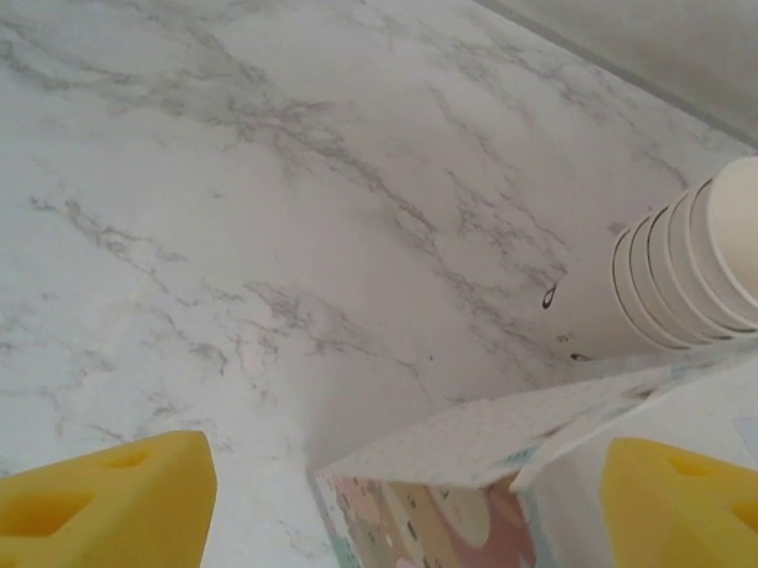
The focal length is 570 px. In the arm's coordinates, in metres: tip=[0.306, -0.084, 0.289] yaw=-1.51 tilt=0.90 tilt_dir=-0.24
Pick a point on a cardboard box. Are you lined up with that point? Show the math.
Cardboard box: at (465, 522)
Going straight down, the gripper lands at: (249, 479)
Gap right in the picture ≈ 0.035 m
Gap up in the picture ≈ -0.011 m
Picture right, in the arm's axes = (cos(yaw), sin(yaw)) = (cos(-1.51), sin(-1.51)) = (0.061, -0.998)
Picture up, in the arm's axes = (-sin(yaw), cos(yaw)) = (0.998, 0.061)
Move = gap right × picture right + gap up × picture up = 0.035 × (0.061, -0.998) + (-0.011) × (0.998, 0.061) = (-0.009, -0.036) m
New position = tip + move = (0.306, -0.084) + (-0.009, -0.036) = (0.297, -0.120) m
Length of the move = √((-0.009)² + (-0.036)²) = 0.037 m
Lined up (within 0.02 m)? 0.037 ≥ 0.02, so no
